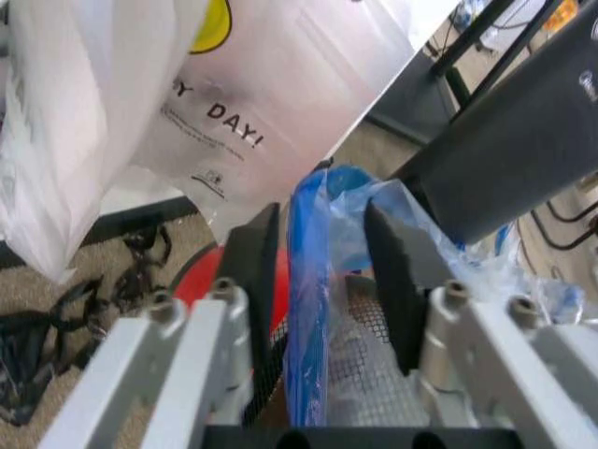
viewer distance to pixel (417, 80): 123.9 centimeters
closest to lens, pixel (57, 63) or pixel (258, 175): pixel (57, 63)
deeper object, pixel (442, 210) vs pixel (72, 173): pixel (442, 210)
straight-line distance pixel (56, 204) to pixel (258, 175): 17.5 centimeters
closest to lens, pixel (223, 177) or pixel (56, 204): pixel (56, 204)
